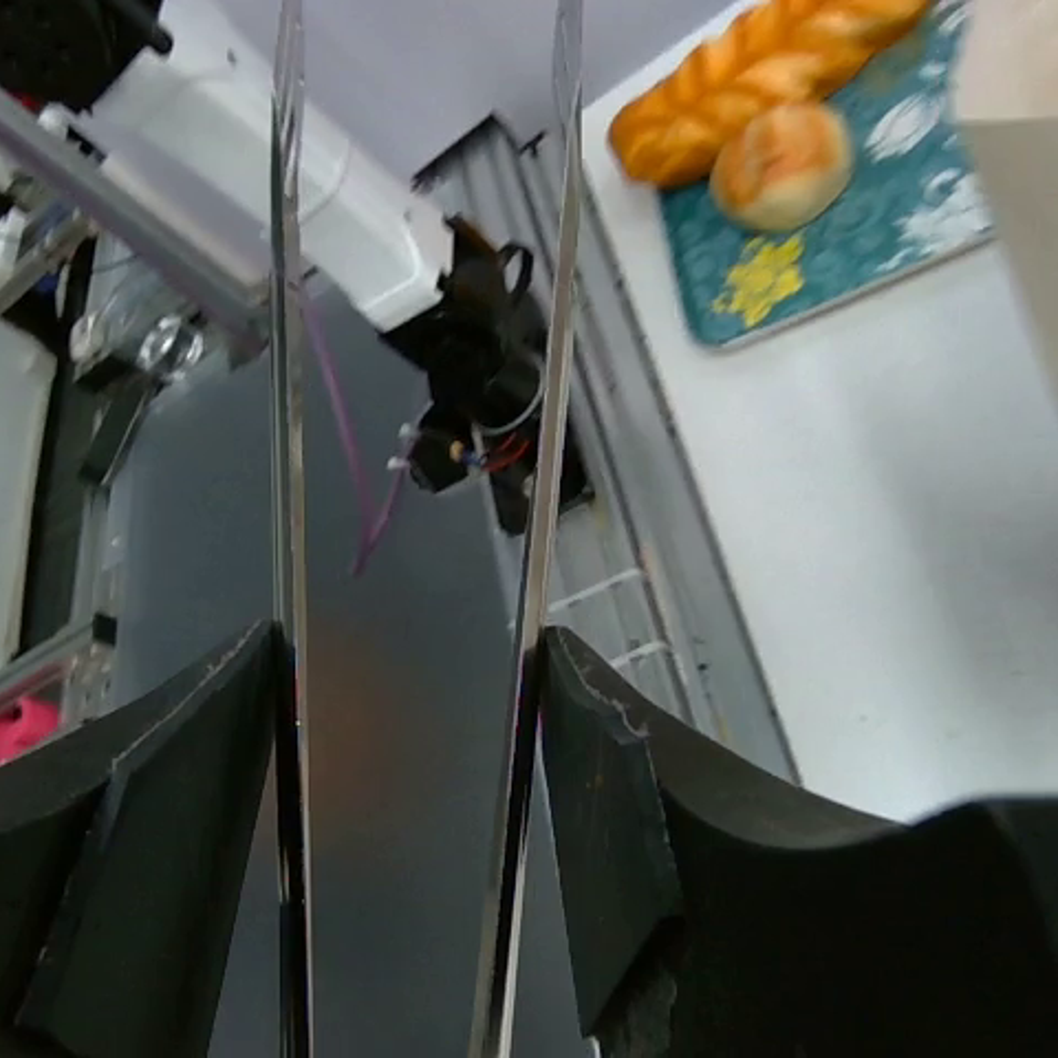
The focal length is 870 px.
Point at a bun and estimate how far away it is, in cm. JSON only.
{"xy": [785, 166], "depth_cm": 51.0}
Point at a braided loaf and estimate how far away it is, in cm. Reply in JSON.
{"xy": [790, 49], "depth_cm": 55.6}
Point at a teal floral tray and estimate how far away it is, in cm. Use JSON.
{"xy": [913, 208], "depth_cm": 49.4}
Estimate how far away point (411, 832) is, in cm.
54.2
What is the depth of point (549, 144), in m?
0.755
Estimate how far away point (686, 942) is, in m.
0.060
